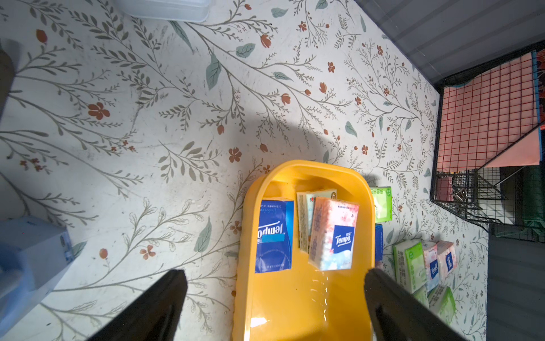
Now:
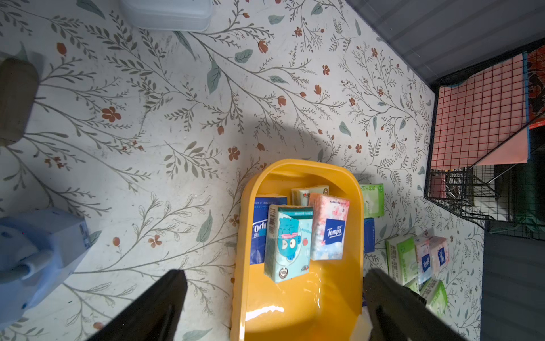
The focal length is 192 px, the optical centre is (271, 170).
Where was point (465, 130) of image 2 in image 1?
[473, 131]
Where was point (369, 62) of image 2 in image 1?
[374, 60]
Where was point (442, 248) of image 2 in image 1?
[449, 253]
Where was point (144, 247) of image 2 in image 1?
[135, 260]
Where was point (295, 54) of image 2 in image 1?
[300, 50]
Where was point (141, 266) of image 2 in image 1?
[131, 281]
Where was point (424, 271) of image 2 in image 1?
[432, 278]
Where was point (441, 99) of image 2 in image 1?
[446, 99]
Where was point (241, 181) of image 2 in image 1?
[243, 184]
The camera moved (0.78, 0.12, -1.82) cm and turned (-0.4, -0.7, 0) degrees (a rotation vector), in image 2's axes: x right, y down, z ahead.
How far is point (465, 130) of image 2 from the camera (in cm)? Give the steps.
In image 1: (473, 131)
Lens distortion: small
Without the rotation = (473, 131) rotated by (0.4, 0.7, 0) degrees = (478, 129)
Parallax in x = 478 − 465 = 13 px
Pixels from centre = 478 − 271 = 207 px
Depth = (focal length × move right − pixels from centre × move ahead) / parallax = (192 × 0.78 − 207 × (-1.82)) / 13 = (149.76 − (-376.74)) / 13 = 526.5 / 13 = 40.5 cm
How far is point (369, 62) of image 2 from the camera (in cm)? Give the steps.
In image 1: (374, 60)
Lens distortion: small, but non-square pixels can throw off triangulation
Estimated depth ≈ 37.0 cm
